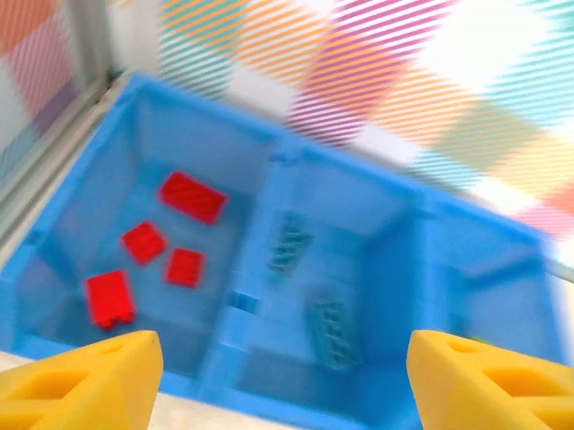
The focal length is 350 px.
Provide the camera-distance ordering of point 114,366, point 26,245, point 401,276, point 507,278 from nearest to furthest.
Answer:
point 114,366 < point 26,245 < point 401,276 < point 507,278

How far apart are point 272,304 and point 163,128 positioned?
0.691ft

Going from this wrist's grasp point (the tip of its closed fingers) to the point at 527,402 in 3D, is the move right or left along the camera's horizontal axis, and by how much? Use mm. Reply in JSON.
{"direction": "right", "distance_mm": 40}

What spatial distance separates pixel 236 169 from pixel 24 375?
322 millimetres

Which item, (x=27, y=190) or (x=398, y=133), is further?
(x=398, y=133)

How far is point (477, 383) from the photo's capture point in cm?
6.3

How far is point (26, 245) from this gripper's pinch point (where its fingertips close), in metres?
0.212

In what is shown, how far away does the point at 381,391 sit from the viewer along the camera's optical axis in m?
0.302

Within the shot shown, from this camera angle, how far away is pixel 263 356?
344 mm

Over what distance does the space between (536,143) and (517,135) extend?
0.025m

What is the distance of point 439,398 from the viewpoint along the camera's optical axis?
7.6cm

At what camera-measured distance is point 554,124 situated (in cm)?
37.2

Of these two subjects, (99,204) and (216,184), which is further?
(216,184)

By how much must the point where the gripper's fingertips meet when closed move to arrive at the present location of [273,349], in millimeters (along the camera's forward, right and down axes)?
(258, -9, 98)

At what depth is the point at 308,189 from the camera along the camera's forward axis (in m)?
0.386

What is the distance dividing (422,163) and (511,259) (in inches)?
6.16

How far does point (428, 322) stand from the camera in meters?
0.290

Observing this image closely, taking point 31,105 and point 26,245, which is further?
point 31,105

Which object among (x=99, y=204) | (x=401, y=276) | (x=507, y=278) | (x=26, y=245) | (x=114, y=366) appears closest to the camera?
(x=114, y=366)

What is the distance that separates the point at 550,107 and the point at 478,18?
12.9cm

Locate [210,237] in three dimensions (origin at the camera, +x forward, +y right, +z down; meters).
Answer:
(0.382, -0.078, 0.023)

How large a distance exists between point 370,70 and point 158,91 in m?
0.221

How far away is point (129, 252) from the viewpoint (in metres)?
0.346

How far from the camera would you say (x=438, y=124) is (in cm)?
41.1

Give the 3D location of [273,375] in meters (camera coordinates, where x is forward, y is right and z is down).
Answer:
(0.339, -0.009, 0.154)

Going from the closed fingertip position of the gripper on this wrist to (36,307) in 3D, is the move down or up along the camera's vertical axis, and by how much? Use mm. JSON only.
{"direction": "down", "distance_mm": 31}

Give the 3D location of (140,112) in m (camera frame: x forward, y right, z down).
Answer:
(0.325, -0.131, -0.096)
